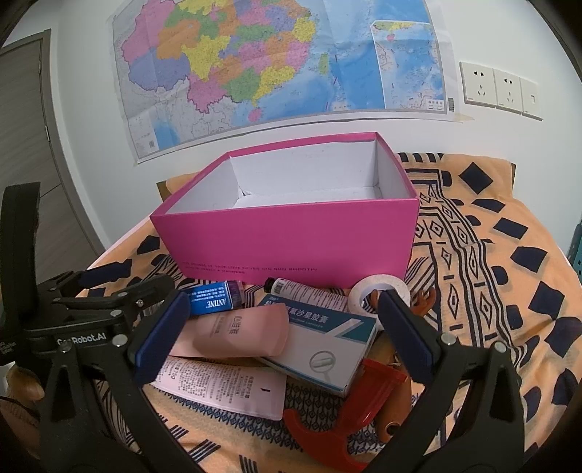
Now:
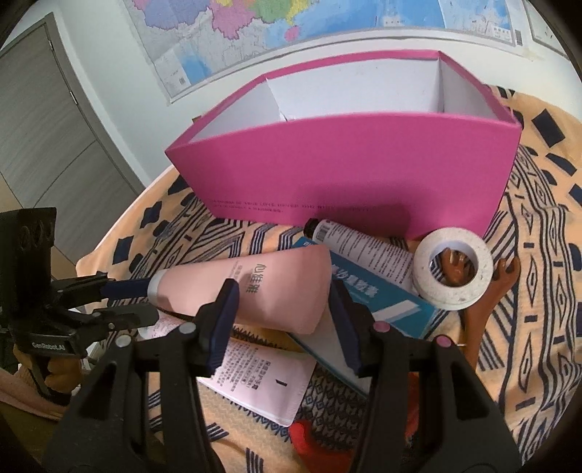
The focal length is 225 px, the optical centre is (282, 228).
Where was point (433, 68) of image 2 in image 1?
[370, 147]
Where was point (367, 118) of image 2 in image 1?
[309, 207]
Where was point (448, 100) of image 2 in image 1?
[380, 174]
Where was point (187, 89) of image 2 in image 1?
[155, 153]
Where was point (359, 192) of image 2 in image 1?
[305, 256]
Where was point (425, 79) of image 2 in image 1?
[363, 156]
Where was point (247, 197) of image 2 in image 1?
[218, 261]
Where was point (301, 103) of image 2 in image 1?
[257, 180]
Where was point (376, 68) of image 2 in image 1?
[322, 151]
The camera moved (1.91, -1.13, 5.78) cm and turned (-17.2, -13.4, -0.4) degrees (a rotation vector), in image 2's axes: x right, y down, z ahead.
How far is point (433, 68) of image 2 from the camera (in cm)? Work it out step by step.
Match in image 1: (370, 147)
Lens distortion: too large to triangulate
Depth by eye ≈ 19.4 cm
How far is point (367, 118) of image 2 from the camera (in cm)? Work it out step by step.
Match in image 1: (309, 207)
Lens distortion: too large to triangulate
Depth by eye ≈ 10.0 cm
